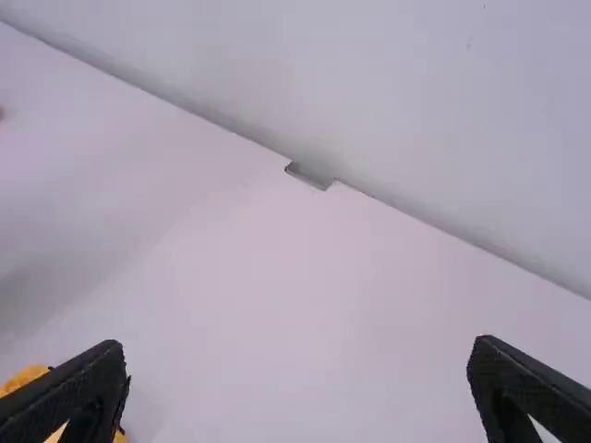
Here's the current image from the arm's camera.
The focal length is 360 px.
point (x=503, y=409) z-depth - 8.2 cm
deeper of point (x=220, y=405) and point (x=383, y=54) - point (x=383, y=54)
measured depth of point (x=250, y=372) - 29.1 cm
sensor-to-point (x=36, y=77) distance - 54.5 cm
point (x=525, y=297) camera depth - 39.7 cm
